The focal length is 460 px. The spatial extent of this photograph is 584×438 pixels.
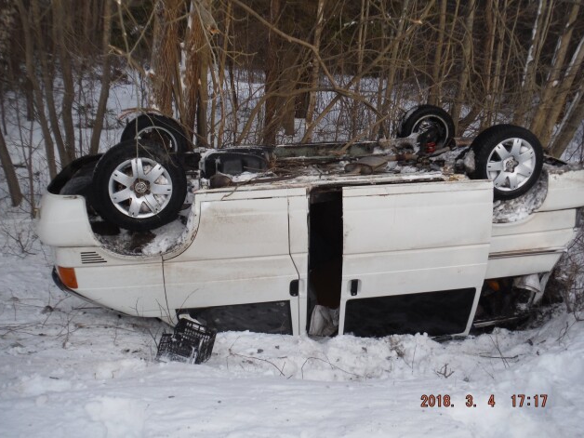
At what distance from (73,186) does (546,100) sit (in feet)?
24.3

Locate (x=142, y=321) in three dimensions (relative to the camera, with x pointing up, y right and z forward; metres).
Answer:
(-0.95, -1.39, 4.30)

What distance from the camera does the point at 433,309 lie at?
4.18m

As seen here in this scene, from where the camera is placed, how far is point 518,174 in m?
4.10

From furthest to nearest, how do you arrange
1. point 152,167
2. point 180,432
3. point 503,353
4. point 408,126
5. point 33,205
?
1. point 33,205
2. point 408,126
3. point 503,353
4. point 152,167
5. point 180,432

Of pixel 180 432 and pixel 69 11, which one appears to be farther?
pixel 69 11

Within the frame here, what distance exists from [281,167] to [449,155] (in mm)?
1811

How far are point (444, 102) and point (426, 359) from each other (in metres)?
6.91

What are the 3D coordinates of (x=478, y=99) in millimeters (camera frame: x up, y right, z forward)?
(2306, 3611, 8885)

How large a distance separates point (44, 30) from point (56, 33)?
63.7 inches

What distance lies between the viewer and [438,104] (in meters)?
8.86

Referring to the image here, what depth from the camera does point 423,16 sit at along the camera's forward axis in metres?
6.23

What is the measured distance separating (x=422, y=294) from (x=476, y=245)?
629 mm

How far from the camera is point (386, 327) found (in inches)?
164

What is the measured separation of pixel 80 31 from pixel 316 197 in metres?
6.99

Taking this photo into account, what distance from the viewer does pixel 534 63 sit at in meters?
7.90

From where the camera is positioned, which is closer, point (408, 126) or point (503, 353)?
point (503, 353)

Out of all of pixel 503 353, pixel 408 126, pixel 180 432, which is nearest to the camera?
pixel 180 432

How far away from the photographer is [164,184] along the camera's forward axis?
363 cm

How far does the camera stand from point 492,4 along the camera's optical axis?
8.52m

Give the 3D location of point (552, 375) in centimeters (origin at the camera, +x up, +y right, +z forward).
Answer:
(-120, 200, 351)

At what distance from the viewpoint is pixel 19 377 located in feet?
10.4

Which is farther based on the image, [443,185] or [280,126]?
[280,126]
